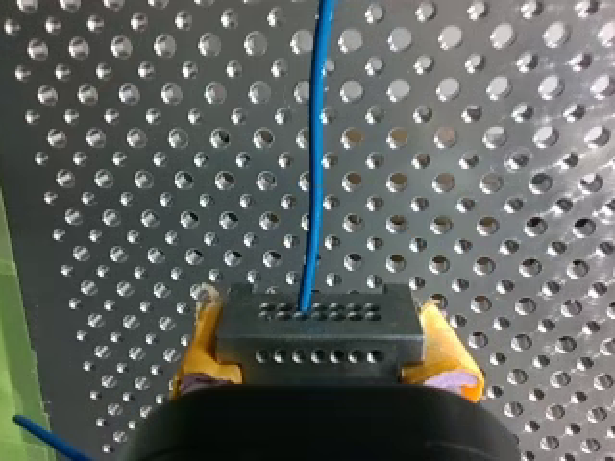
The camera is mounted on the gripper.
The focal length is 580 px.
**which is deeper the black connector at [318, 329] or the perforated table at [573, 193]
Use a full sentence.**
Of the pair the black connector at [318, 329] and the perforated table at [573, 193], the one farther out is the perforated table.

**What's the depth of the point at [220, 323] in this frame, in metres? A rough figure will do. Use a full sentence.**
From the viewpoint of this photo, the point at [220, 323] is 0.12 metres away.

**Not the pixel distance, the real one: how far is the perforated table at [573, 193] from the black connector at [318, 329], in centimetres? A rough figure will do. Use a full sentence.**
The 3D distance between the perforated table at [573, 193] and the black connector at [318, 329] comes to 18 centimetres.

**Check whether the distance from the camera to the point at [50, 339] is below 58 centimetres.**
yep

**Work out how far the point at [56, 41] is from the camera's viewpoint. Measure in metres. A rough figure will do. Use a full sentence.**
The point at [56, 41] appears at a camera distance of 0.26 metres.

